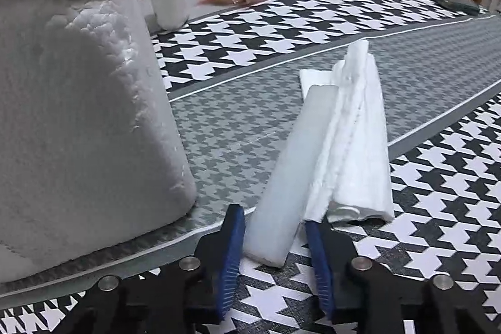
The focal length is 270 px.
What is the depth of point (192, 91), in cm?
19.6
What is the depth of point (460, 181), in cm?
13.6
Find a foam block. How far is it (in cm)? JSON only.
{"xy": [50, 155], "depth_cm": 6.8}
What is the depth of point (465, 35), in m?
0.250
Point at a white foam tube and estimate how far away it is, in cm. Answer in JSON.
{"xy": [273, 223], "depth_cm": 11.9}
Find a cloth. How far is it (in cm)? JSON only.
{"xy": [352, 173], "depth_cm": 12.7}
